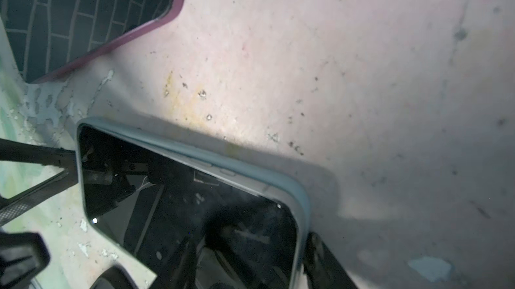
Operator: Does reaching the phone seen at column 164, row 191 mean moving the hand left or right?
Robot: left
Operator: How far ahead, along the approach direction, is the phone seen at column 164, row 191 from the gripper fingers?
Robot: approx. 0.025m
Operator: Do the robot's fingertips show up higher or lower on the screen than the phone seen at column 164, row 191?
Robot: lower
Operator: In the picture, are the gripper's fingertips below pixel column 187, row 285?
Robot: no
